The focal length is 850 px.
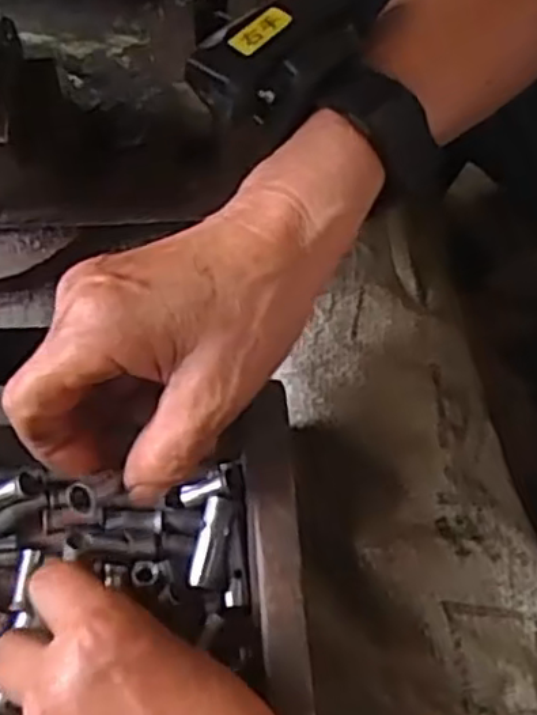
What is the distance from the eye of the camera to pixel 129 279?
0.279m

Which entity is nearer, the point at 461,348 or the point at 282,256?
the point at 282,256

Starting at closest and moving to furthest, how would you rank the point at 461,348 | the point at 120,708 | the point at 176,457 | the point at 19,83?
the point at 120,708 → the point at 176,457 → the point at 19,83 → the point at 461,348

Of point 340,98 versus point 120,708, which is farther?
point 340,98

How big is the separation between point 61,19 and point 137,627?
30.4 cm

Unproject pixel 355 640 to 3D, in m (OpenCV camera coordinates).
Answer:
(0.036, 0.117, 0.365)

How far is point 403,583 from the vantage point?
37.2cm

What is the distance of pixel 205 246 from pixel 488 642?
0.207 meters

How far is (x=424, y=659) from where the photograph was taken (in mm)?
363

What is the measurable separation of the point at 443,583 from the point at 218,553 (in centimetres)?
9.8

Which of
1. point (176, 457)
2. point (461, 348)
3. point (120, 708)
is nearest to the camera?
point (120, 708)

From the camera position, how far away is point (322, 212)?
298 mm

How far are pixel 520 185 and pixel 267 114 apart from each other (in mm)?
305

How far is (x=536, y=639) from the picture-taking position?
1.221 ft

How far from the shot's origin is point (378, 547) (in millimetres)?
375

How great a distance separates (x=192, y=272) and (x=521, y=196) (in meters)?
0.362

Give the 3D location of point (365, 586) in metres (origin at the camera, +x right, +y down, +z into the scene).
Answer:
(0.041, 0.097, 0.371)

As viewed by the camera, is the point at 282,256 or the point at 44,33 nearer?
the point at 282,256

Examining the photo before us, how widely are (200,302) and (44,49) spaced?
0.713 ft

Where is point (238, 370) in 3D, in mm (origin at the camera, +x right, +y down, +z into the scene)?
(-10, 4, 285)

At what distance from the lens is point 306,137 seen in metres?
0.320

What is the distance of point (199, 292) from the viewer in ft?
0.914

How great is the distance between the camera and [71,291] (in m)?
0.283
